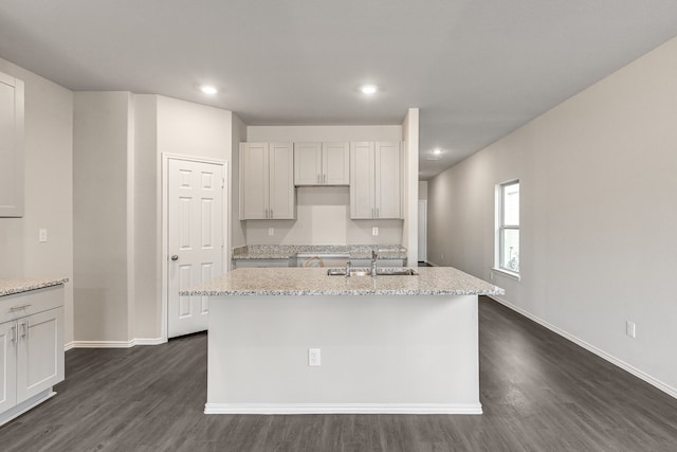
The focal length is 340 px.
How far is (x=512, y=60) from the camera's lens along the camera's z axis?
2.87 metres

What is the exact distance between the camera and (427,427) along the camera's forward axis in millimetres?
2146

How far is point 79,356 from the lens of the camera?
334 cm

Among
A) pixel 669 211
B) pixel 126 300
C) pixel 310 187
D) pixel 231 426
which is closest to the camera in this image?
pixel 231 426

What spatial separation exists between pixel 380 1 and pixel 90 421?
3284 millimetres

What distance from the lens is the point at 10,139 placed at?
2402mm

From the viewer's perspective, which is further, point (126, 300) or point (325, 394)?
point (126, 300)

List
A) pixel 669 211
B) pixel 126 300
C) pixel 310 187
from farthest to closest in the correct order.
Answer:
pixel 310 187 > pixel 126 300 > pixel 669 211

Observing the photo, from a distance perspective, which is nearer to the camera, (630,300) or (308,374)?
(308,374)

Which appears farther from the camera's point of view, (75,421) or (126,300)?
(126,300)

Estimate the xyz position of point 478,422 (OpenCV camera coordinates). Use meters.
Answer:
(0.90, 1.27, 2.19)

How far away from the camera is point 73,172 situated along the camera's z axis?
3.55m

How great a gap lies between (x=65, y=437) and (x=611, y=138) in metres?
4.84

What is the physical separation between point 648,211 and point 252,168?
417 cm

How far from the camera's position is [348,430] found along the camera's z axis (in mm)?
2117

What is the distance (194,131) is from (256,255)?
1646 millimetres

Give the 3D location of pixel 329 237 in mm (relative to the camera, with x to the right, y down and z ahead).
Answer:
(-130, 169, 4938)

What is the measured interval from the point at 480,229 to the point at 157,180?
5383mm

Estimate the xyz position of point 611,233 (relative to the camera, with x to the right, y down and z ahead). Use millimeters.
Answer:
(2534, 69, 3154)

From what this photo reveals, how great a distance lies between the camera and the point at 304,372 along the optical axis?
7.66 feet

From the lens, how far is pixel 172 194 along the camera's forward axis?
377 centimetres

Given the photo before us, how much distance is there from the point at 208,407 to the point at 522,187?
4.66 metres

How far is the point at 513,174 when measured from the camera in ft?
16.7
